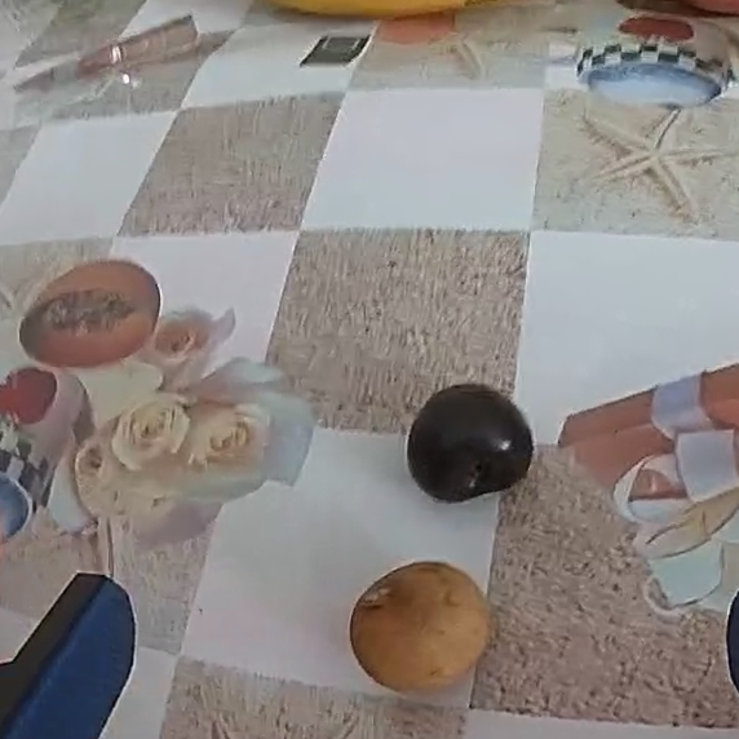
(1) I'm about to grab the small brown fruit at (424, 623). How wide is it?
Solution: approx. 2.6 centimeters
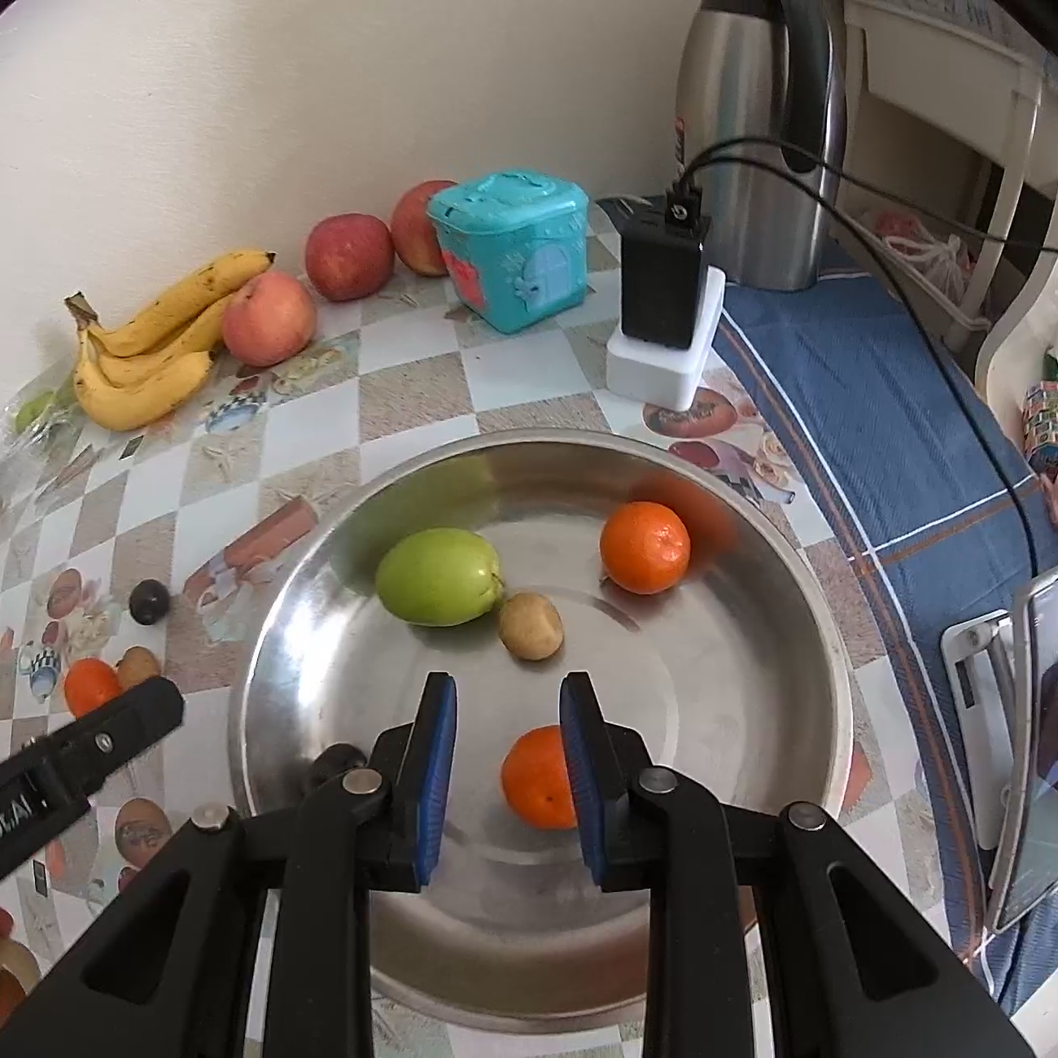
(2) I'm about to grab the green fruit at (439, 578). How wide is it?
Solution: approx. 5.0 centimeters
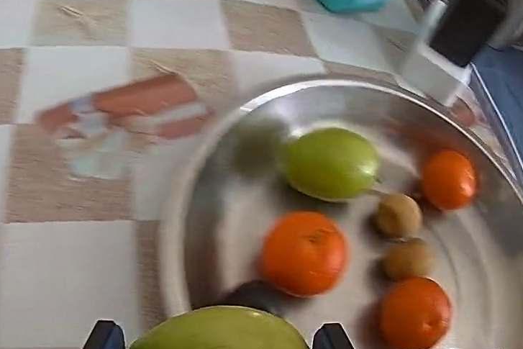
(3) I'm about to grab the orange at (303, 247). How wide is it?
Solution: approx. 3.9 centimeters
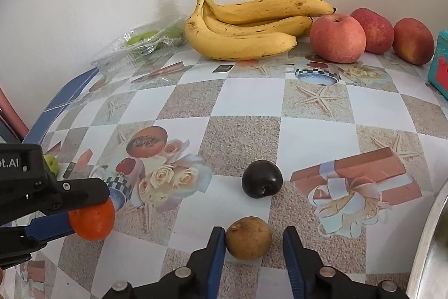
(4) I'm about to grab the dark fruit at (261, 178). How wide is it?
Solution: approx. 2.6 centimeters
